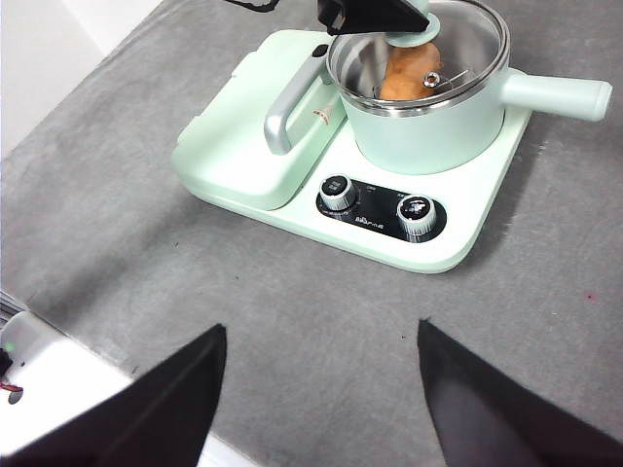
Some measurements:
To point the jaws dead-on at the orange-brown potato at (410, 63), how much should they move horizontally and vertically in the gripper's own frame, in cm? It's 8.2 cm to the right and 7.0 cm up.
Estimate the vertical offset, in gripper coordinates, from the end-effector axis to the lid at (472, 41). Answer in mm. The gripper's vertical error to the lid at (472, 41), expressed in its own frame, is 90 mm up.
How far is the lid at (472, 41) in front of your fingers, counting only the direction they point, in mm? 348 mm in the pointing direction.
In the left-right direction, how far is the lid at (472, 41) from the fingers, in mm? Around 144 mm to the right.
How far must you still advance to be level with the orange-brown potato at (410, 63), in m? Roughly 0.322 m ahead of the tips.
